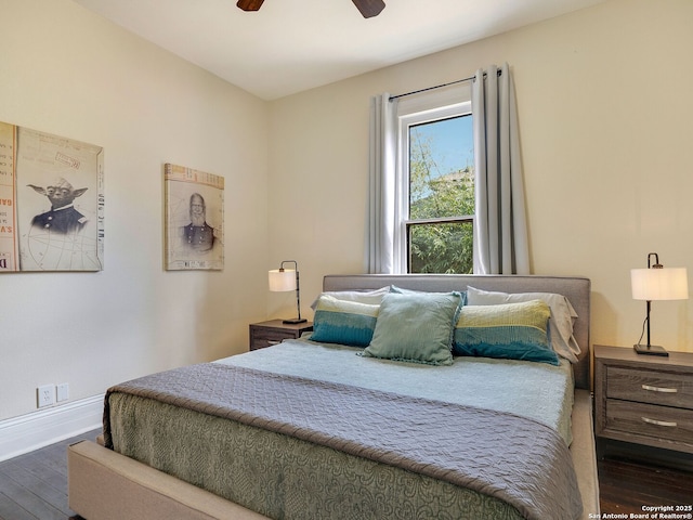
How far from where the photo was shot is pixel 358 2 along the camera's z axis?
6.97 ft

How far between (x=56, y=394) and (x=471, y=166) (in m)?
3.33

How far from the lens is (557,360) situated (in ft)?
6.79

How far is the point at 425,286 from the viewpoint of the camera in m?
2.97

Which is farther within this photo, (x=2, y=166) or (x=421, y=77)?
(x=421, y=77)

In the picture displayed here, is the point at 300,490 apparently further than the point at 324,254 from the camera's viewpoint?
No

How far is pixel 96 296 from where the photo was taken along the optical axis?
2709 millimetres

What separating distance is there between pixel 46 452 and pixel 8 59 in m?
2.33

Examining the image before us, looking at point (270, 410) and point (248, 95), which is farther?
point (248, 95)

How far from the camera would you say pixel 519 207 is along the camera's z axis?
2787 millimetres

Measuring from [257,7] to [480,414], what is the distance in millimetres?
2320

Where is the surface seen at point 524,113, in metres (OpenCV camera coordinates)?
(1.30, -1.07, 2.87)

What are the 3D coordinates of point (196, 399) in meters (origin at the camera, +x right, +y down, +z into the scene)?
(-0.56, 0.52, 1.45)

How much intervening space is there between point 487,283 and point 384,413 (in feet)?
5.62

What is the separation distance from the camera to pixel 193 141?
339cm

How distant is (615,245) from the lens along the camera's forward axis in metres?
2.57

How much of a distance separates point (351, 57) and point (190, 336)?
8.94 feet

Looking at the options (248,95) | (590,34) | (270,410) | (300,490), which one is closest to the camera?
(300,490)

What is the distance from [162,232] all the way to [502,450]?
2.90 m

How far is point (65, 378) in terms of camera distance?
2551 millimetres

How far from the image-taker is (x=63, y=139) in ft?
8.28

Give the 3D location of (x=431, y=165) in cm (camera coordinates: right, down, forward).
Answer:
(72, -80, 333)

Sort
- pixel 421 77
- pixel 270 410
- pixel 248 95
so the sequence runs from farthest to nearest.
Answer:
pixel 248 95, pixel 421 77, pixel 270 410
